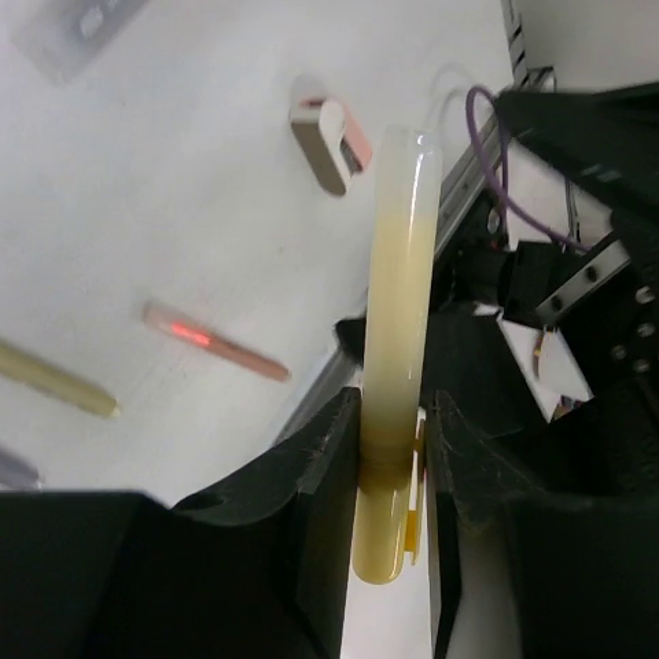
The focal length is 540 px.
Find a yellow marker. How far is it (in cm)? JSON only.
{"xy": [411, 161], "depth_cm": 11.2}
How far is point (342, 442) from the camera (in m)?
0.103
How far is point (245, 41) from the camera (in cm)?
30.1
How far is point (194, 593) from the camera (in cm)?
4.2
